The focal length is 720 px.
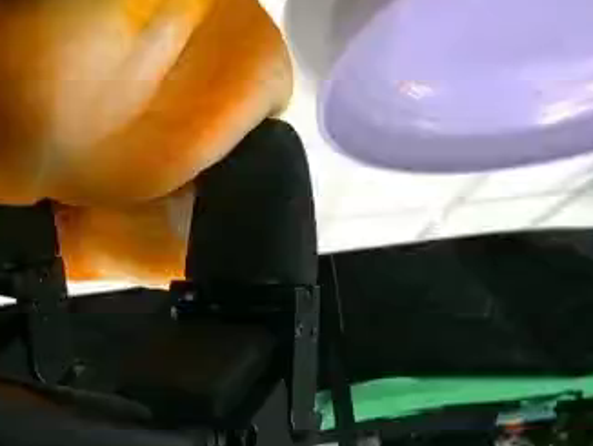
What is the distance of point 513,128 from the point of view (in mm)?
318

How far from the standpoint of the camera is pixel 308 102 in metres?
0.293

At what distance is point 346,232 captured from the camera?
0.494 meters

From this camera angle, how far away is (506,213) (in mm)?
511

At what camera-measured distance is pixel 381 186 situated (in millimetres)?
414

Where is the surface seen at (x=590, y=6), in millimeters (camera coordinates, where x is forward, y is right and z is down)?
(254, 97, -72)

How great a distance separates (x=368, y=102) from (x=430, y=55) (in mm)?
26

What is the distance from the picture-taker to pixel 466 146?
31.7 cm

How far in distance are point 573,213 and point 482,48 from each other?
0.311 metres

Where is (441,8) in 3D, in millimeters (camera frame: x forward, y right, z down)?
(234, 44, -67)

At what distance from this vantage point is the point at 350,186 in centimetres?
40.6

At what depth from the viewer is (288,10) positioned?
0.745 feet

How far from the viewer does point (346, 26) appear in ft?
0.660

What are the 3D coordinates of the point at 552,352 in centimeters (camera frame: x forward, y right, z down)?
(93.1, 31.8, 16.4)
